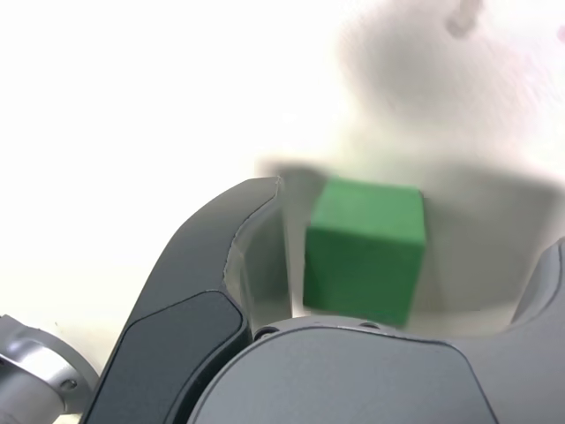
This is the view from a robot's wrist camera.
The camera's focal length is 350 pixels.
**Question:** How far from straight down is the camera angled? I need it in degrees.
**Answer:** 34°

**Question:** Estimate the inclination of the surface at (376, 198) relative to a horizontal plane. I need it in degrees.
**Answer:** 87°

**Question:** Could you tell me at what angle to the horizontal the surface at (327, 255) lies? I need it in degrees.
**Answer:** 9°

